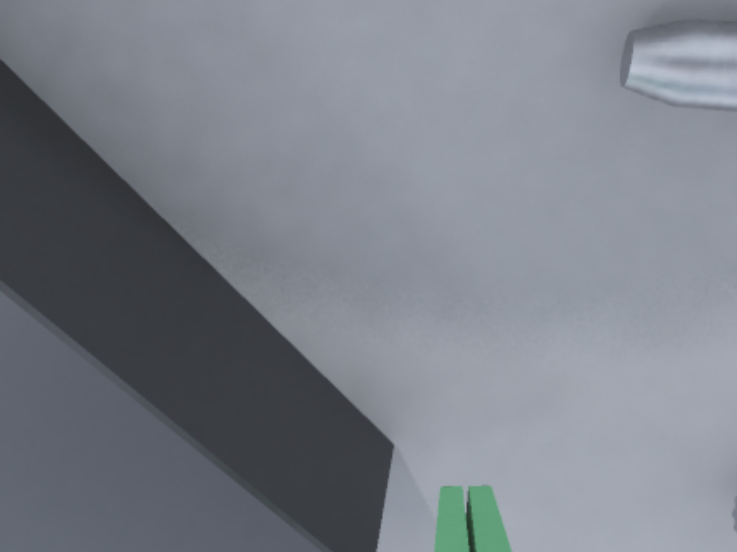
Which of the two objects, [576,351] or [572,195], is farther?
[576,351]

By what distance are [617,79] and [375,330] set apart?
66mm

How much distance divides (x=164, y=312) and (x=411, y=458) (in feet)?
0.23

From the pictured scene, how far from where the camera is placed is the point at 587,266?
0.417 ft

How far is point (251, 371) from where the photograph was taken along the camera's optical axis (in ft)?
0.45

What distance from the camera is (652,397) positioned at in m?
0.14

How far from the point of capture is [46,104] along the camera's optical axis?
4.86 inches

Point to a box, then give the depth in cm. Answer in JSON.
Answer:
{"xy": [71, 348], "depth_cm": 10.9}

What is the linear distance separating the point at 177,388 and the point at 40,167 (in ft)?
0.13

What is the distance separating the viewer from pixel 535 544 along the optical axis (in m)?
0.18

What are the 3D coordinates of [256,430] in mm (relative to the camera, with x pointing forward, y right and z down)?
(132, -20, 28)

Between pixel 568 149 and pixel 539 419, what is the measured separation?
64 mm

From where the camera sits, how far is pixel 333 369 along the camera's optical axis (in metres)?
0.15

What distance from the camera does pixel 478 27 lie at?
104 mm

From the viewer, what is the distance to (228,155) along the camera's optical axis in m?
0.12

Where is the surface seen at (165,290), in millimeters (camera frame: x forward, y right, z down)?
(128, -35, 3)

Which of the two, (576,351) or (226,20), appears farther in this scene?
(576,351)
